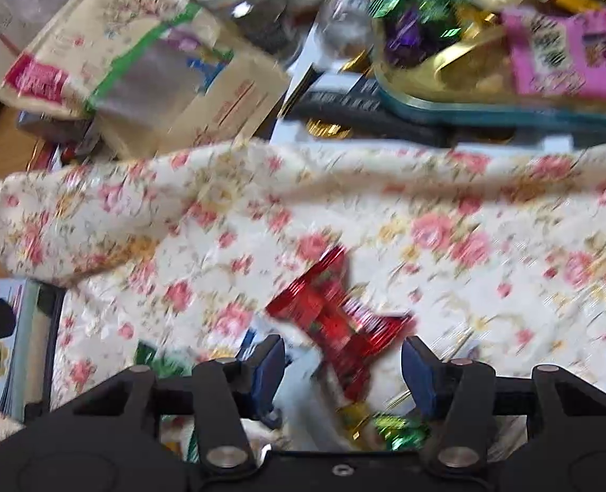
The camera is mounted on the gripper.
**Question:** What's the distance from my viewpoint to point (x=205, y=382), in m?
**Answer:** Somewhere near 0.085 m.

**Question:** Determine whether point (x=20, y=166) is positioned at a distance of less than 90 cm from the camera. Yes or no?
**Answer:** Yes

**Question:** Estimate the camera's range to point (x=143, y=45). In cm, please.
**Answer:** Around 28.2 cm.

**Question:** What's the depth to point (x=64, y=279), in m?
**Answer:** It's 0.319 m away.

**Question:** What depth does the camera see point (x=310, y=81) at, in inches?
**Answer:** 12.5 in from the camera.

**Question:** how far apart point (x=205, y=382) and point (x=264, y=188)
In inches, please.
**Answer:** Approximately 8.4 in.

